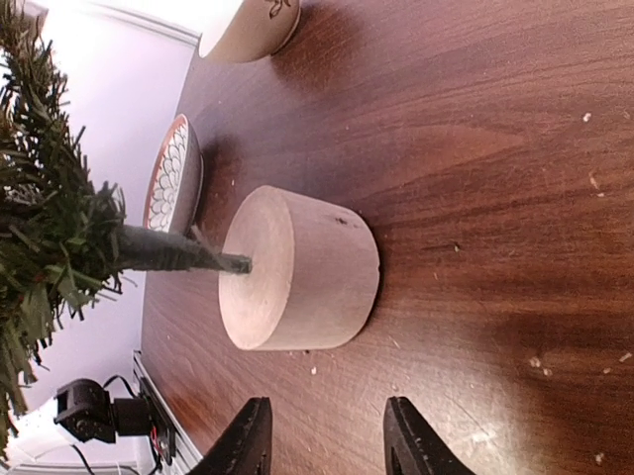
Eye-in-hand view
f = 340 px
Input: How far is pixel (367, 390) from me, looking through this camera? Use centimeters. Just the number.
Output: 15.0
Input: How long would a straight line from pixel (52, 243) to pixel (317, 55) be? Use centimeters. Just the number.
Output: 21.8
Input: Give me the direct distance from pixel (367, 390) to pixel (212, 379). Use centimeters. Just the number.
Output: 19.3
